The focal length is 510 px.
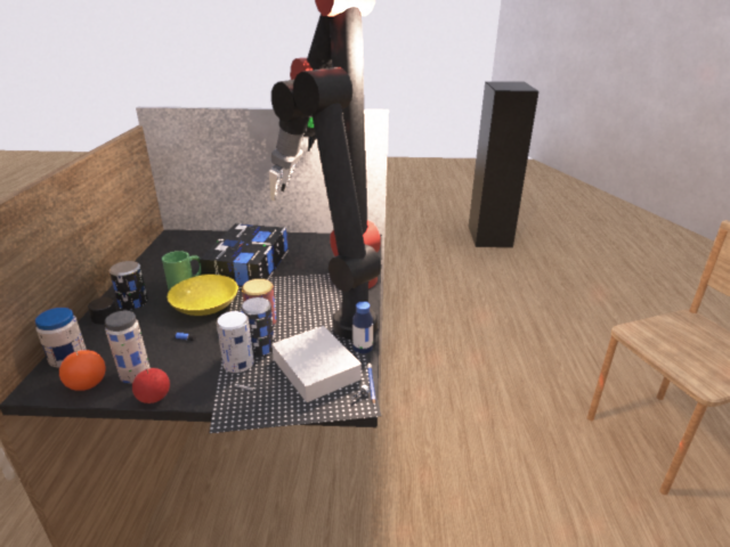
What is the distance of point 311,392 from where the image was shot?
1.021 metres

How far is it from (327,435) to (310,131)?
48.21 inches

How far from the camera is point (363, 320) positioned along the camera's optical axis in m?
1.125

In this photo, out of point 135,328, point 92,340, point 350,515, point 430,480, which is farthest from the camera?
point 430,480

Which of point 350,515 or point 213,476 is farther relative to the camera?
point 213,476

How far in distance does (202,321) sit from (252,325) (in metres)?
0.234

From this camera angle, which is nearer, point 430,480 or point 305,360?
point 305,360

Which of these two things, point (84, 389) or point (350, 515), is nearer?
point (84, 389)

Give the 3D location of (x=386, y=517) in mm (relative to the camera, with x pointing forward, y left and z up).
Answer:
(1731, -72, -838)

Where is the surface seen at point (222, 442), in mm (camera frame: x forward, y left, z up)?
(2015, 566, -675)

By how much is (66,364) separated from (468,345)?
6.335 ft

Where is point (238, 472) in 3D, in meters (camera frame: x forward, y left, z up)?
(1.892, 0.471, -0.744)

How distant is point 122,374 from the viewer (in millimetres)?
1057

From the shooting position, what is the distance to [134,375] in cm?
106.0

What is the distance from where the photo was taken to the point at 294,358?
42.50 inches

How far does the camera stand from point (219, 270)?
1.400m

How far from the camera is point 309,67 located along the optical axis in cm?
127.2

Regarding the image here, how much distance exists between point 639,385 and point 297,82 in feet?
6.921

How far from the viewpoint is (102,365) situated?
1.052 meters

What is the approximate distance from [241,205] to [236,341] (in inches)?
30.11

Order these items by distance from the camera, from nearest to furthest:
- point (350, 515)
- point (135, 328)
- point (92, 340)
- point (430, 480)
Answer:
point (135, 328), point (92, 340), point (350, 515), point (430, 480)

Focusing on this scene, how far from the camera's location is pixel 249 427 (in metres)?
0.966

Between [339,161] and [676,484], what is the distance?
5.764 ft
